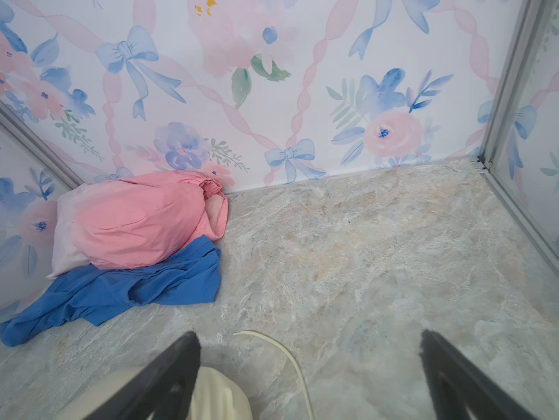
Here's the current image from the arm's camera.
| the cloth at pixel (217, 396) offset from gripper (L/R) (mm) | left 121 |
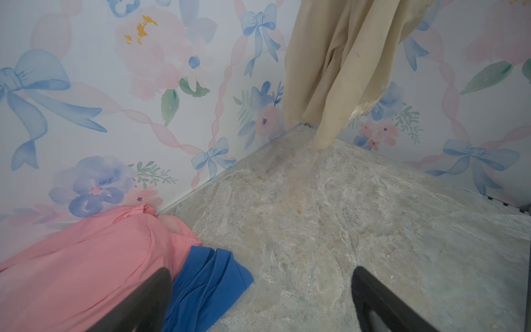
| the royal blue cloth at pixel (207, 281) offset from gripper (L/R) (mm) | left 113 |
